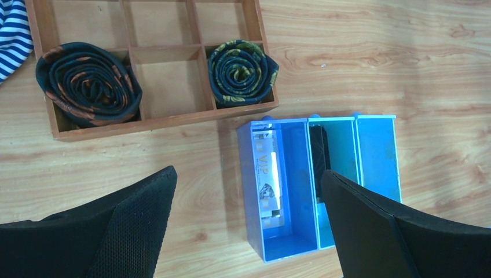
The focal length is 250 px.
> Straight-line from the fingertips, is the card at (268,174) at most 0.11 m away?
No.
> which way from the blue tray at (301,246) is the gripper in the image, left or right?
Left.
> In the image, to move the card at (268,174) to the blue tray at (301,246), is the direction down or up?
Down.
